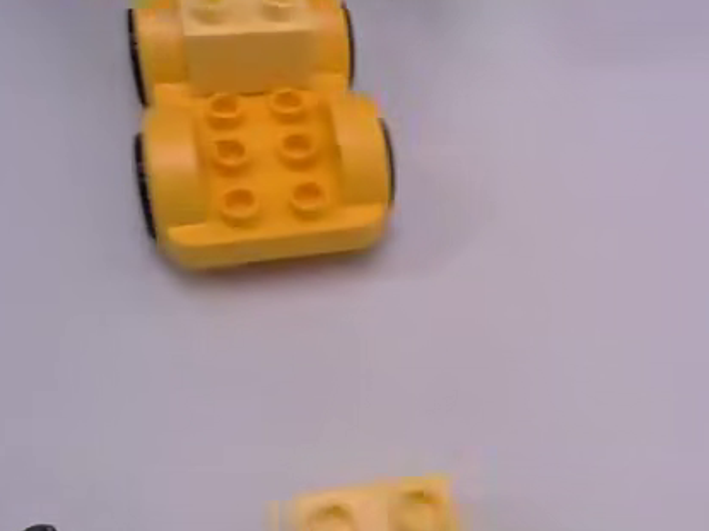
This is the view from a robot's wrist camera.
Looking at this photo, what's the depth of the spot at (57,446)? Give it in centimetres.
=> That's 14.4 centimetres.
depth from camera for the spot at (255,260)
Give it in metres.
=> Approximately 0.162 metres.
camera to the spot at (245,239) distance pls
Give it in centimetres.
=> That's 15.5 centimetres.
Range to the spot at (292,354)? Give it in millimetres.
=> Around 161 millimetres.
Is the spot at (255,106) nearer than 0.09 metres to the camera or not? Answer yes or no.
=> no
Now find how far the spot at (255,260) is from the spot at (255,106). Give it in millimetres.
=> Looks like 43 millimetres.
